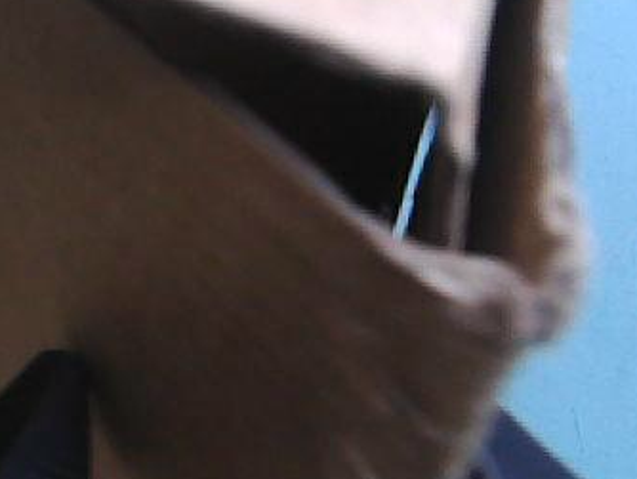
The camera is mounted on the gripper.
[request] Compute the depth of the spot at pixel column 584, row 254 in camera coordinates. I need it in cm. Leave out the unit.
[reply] 28.9
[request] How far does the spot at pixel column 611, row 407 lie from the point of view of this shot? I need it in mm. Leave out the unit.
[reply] 266
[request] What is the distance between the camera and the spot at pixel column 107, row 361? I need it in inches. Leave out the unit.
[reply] 4.7
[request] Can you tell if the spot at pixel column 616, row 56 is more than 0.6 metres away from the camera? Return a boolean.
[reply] false
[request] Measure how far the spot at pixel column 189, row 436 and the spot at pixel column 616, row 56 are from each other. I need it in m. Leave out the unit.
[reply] 0.274
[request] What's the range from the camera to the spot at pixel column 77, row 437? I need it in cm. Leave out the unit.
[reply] 11.0
